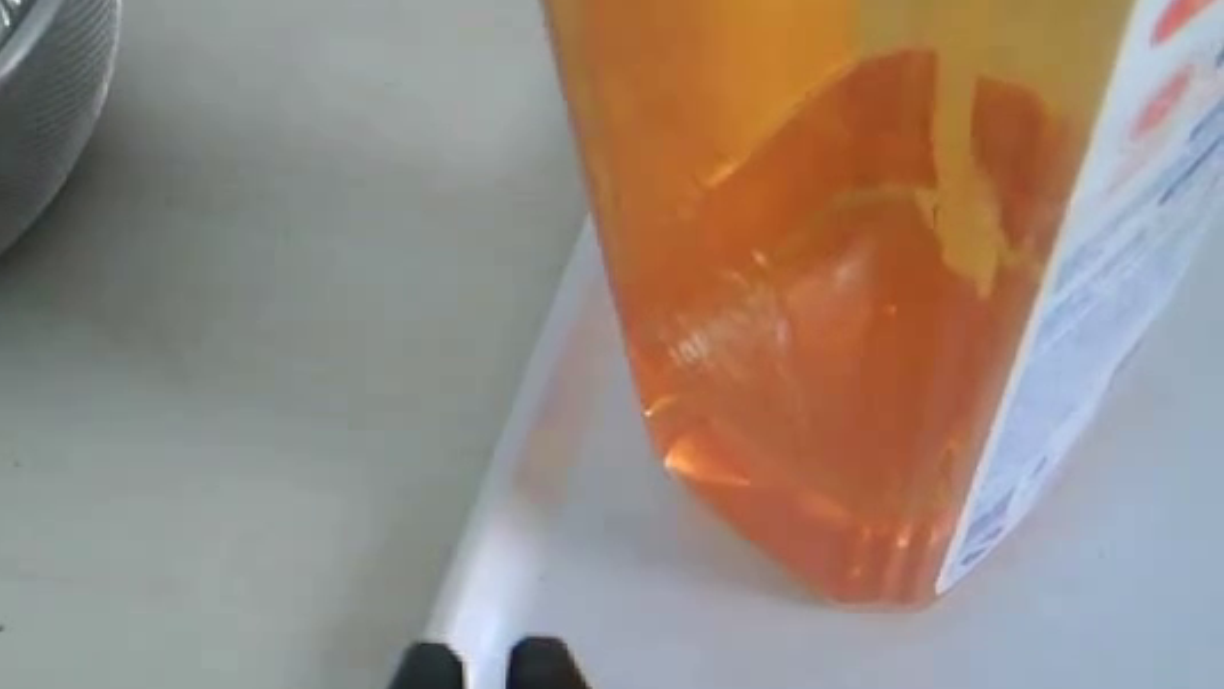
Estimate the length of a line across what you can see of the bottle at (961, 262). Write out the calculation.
Physical size ≈ 8.8 cm
Opposite edges: (607, 262), (1188, 262)
Apparent size = 1188 - 607 = 581 px
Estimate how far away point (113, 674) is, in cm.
27.9
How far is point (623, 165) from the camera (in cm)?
16.4
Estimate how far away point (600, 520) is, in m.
0.270
